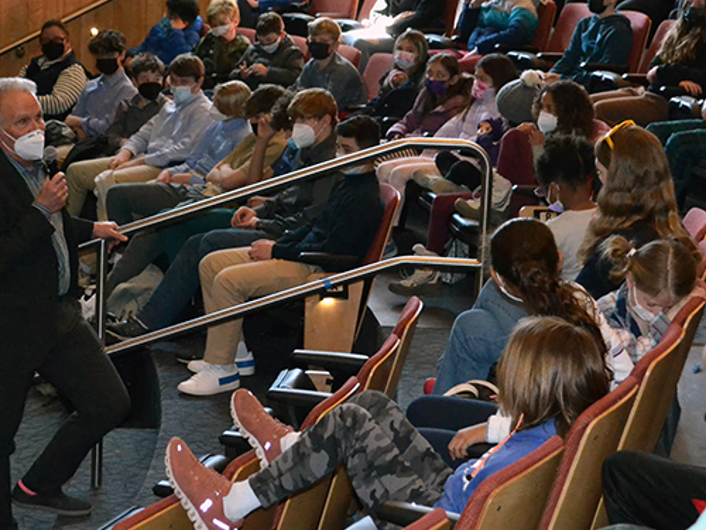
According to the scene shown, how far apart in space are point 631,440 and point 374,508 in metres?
0.54

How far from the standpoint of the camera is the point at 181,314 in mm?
4962

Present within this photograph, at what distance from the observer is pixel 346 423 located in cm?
268

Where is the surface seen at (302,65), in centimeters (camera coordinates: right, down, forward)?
(-26, -101, 679)

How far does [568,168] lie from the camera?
12.9ft

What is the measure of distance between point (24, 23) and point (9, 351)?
4978mm

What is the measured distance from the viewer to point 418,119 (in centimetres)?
595

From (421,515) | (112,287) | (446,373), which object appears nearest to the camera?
(421,515)

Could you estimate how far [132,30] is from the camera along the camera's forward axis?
8.37 metres

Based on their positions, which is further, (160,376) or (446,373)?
(160,376)

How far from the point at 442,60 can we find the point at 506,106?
47cm

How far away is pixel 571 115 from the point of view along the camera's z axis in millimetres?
4585

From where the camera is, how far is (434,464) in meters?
2.74

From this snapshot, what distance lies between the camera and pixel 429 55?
256 inches

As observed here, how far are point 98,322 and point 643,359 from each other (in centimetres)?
203

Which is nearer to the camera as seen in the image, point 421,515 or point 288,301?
point 421,515

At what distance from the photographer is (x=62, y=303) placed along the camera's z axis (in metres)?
3.49

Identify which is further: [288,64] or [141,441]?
[288,64]

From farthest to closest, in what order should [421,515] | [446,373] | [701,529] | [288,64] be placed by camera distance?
[288,64]
[446,373]
[421,515]
[701,529]

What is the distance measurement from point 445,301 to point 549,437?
2.60m

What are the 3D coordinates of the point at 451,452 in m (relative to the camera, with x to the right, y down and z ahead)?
(0.21, 0.40, 2.87)

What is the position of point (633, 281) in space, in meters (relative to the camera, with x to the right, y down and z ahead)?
(0.65, 0.04, 3.15)

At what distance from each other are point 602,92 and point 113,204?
213 cm
